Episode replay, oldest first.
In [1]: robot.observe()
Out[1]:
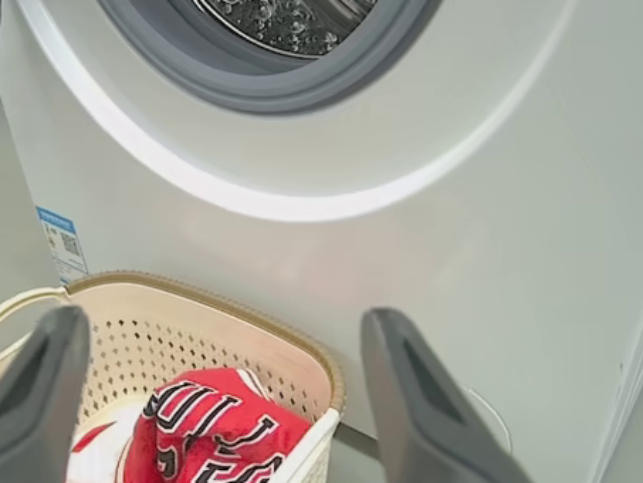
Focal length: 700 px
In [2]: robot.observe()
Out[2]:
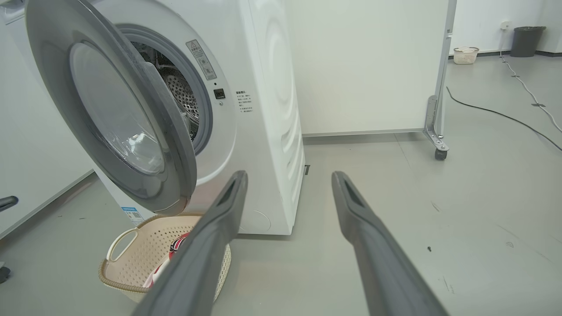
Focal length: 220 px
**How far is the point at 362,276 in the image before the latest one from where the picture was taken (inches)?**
Looks like 19.0 inches.

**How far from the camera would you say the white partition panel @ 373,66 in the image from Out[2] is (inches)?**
It's 30.0 inches away.

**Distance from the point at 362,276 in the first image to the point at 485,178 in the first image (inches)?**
Just about 4.5 inches.

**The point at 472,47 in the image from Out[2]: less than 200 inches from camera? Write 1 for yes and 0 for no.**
1

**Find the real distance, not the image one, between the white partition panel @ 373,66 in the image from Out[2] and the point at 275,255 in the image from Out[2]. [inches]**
28.7 inches

